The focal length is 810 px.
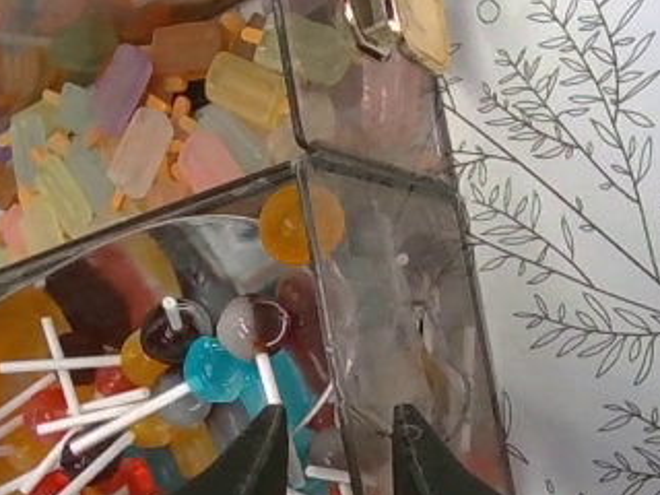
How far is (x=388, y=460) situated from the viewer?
13.8cm

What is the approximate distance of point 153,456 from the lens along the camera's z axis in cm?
18.0

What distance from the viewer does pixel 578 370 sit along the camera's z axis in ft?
0.61

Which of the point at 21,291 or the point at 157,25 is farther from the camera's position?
the point at 157,25

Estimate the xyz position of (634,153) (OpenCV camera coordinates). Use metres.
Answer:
(0.069, -0.021, 0.183)

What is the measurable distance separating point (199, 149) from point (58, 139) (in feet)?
0.22

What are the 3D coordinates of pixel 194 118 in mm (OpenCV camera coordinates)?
(-41, -39, 251)

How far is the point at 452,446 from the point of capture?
0.556 ft

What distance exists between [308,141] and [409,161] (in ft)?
0.13

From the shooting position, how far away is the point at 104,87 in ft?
0.86

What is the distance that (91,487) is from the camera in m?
0.18

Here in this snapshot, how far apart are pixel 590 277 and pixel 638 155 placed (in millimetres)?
29

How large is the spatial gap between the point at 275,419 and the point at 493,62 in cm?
11.5

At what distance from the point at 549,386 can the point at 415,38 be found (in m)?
0.09

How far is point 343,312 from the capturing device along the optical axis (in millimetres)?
139

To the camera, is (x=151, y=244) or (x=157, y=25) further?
(x=157, y=25)

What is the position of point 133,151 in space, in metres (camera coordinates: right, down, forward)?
(-0.060, -0.029, 0.253)

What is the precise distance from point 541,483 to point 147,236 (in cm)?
10.8

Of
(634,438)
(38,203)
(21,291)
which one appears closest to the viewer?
(634,438)

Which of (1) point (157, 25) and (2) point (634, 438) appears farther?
(1) point (157, 25)

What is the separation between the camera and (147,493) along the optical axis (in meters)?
0.18

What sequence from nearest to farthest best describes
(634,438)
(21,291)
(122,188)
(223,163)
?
(634,438), (21,291), (223,163), (122,188)

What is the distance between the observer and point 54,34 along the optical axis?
0.852 ft
